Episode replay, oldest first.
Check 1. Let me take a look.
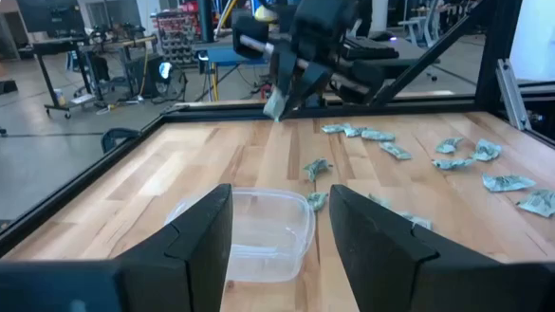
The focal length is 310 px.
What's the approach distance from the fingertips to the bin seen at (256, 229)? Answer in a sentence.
Depth-wise, along the approach, the bin seen at (256, 229) lies in front of the fingers by 188 mm.

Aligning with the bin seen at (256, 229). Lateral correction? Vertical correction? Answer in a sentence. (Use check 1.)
The in-plane displacement between the gripper axis and the bin seen at (256, 229) amounts to 8 mm to the left and 147 mm down.

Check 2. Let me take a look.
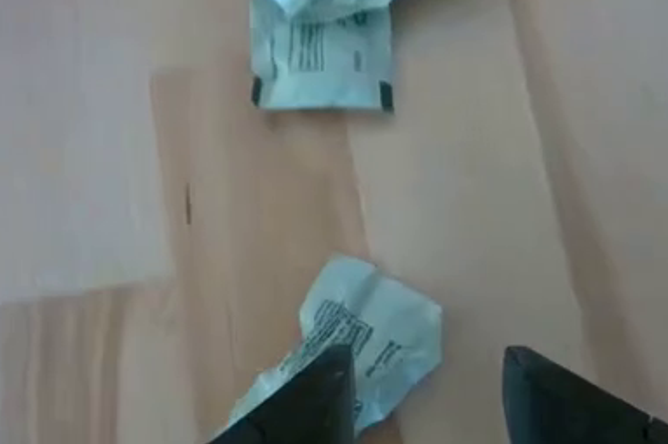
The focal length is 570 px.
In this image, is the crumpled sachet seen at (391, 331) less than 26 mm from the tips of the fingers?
yes

